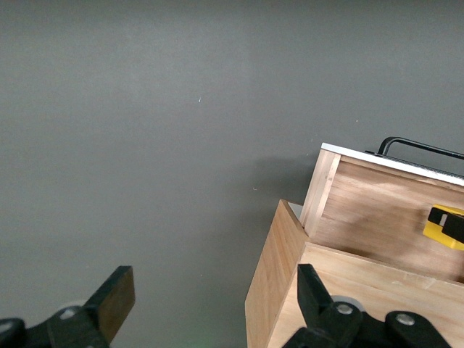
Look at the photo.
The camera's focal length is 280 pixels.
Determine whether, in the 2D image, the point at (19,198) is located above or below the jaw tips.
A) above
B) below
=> A
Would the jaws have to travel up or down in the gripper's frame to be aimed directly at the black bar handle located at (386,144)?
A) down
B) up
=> B
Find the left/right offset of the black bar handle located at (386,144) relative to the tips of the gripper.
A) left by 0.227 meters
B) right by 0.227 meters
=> B
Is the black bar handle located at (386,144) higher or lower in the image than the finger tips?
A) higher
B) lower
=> A
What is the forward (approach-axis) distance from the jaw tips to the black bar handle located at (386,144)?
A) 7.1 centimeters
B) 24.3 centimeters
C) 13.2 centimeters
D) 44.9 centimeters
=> B
